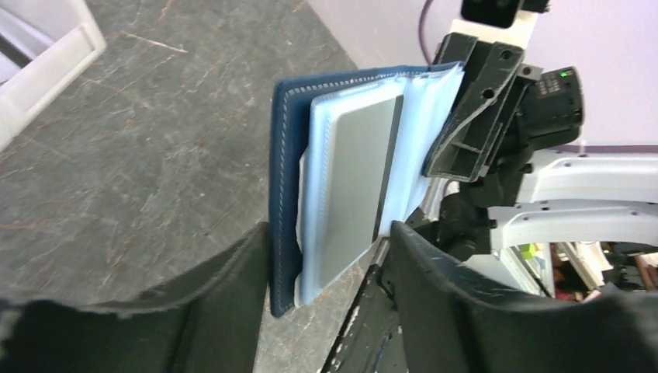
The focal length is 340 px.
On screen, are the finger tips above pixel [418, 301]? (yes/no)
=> Yes.
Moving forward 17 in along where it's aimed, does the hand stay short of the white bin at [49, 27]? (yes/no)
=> No.
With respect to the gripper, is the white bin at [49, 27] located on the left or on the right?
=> left
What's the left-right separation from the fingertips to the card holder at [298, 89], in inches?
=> left by 0.4
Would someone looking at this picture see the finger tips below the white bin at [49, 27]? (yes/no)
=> Yes.
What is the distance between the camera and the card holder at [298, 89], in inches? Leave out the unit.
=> 4.2
